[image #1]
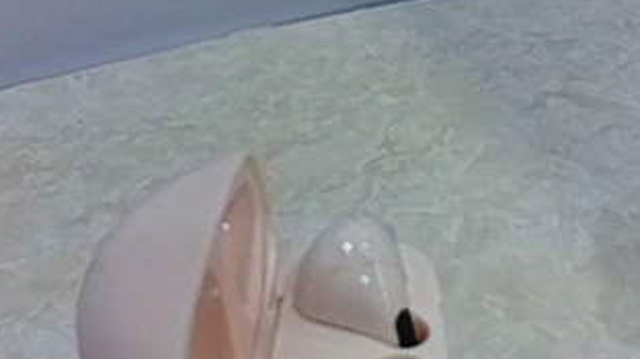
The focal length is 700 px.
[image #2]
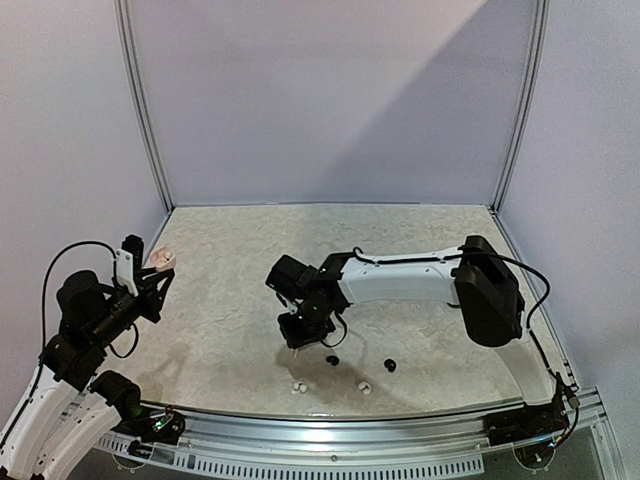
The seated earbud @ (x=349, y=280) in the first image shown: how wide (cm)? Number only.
1.3
